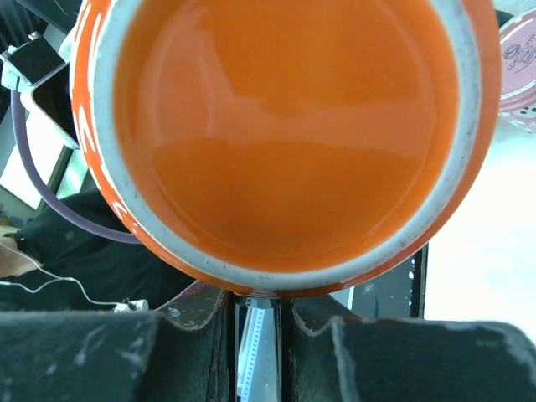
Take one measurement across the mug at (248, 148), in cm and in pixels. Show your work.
Physical size ≈ 9.6 cm
Endpoints: (81, 148), (487, 148)
Size in the image = 487 − 81 = 406 px
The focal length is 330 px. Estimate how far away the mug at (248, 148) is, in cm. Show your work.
Distance from the camera = focal length × physical size / size in the image = 330 × 9.6 / 406 = 7.8 cm
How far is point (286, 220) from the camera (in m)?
0.085
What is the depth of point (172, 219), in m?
0.083
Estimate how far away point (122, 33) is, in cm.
6.7
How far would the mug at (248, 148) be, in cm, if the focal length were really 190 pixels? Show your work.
Distance from the camera = focal length × physical size / size in the image = 190 × 9.6 / 406 = 4.5 cm
